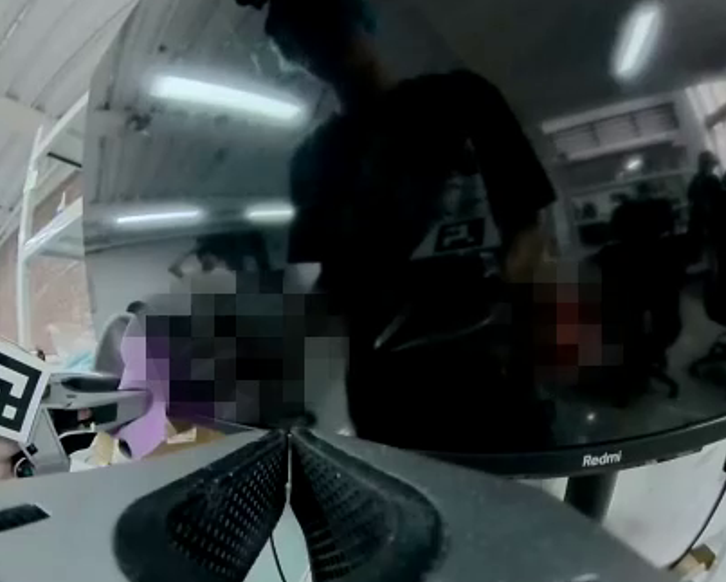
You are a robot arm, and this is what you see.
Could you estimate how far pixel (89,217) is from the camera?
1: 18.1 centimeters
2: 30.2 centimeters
2: 30.2 centimeters
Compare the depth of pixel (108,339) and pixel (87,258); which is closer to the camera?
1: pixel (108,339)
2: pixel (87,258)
1: pixel (108,339)
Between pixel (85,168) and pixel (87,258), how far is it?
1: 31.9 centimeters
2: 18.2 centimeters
2: 18.2 centimeters
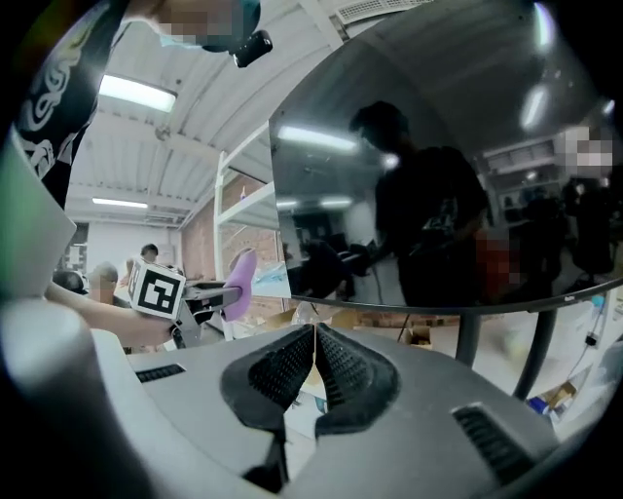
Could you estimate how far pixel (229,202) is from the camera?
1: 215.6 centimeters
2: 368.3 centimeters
1: 215.6 centimeters
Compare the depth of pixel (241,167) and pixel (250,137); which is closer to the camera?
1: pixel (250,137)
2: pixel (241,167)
1: pixel (250,137)
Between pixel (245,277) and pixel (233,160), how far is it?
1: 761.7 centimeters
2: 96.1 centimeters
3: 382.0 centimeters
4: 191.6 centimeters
2: 96.1 centimeters
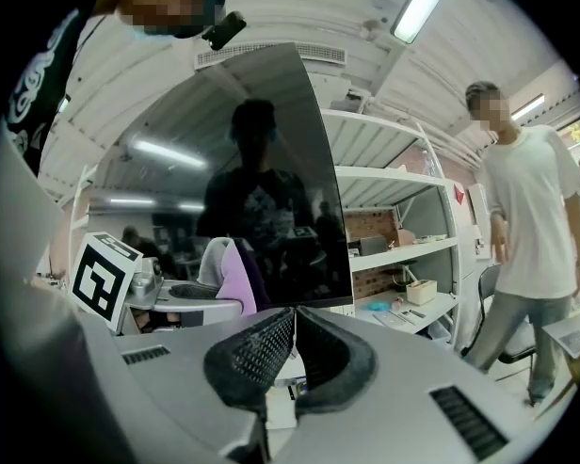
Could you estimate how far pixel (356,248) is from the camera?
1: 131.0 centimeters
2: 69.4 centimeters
2: 69.4 centimeters
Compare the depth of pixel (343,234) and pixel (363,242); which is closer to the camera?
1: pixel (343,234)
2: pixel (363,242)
1: pixel (343,234)
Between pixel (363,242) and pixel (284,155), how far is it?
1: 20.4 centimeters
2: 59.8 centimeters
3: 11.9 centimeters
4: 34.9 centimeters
2: 59.8 centimeters
